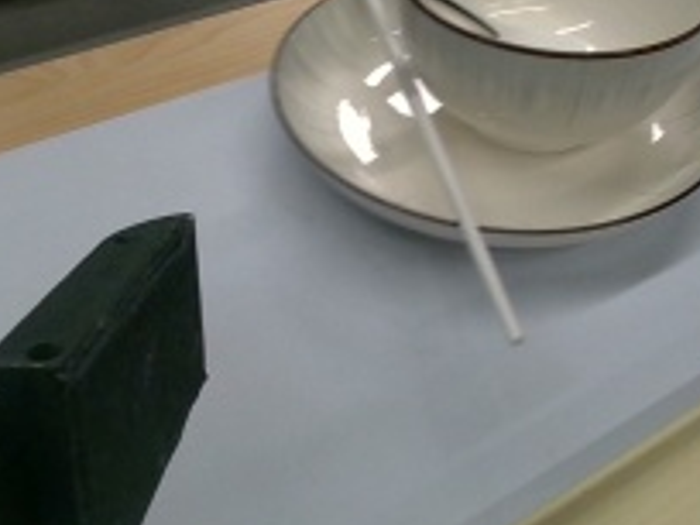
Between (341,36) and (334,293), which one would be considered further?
(341,36)

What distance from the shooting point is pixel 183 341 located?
92 millimetres

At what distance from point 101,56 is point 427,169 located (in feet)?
0.678

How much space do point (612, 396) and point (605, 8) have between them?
0.530 feet

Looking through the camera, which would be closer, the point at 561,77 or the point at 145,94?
the point at 561,77

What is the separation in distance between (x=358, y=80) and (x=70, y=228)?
130 mm

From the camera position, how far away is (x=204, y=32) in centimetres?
40.2

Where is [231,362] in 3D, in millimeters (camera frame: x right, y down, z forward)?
(-36, 30, 234)

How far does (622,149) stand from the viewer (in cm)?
28.4

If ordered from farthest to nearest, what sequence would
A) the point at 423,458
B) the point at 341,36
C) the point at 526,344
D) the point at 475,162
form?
the point at 341,36
the point at 475,162
the point at 526,344
the point at 423,458

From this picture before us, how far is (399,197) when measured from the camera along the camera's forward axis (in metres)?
0.265

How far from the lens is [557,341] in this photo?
236mm

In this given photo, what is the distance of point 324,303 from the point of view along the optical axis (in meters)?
0.249

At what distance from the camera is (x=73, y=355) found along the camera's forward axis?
0.066m

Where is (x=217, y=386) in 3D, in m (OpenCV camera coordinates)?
(-0.040, 0.037, 0.229)

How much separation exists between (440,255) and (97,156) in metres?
0.146

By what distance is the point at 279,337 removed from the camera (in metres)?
0.240
